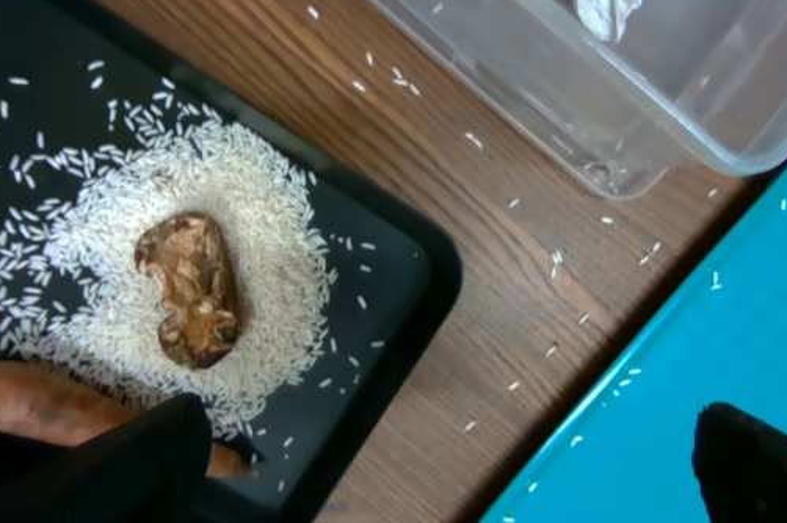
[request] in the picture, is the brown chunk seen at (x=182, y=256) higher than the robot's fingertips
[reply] Yep.
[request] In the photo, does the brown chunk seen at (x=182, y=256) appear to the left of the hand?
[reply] Yep.
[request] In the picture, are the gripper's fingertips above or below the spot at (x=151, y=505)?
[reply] Above.
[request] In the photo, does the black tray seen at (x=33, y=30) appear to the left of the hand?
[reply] Yep.
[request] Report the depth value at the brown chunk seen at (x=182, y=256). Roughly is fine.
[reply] 223 millimeters.
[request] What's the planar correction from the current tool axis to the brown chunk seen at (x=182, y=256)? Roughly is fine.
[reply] 119 millimeters left; 31 millimeters down.
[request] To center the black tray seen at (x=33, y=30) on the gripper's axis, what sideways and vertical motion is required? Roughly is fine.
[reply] 190 millimeters left; 58 millimeters up.
